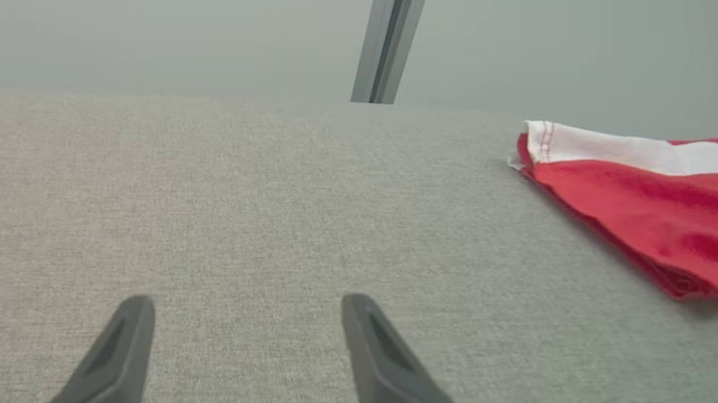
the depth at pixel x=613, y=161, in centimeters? 32.8
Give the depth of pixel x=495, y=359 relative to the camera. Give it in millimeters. 190
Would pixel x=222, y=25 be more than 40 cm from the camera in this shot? yes
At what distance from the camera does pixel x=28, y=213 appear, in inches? 7.8
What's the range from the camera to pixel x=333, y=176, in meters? 0.282
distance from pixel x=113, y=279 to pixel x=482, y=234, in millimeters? 181
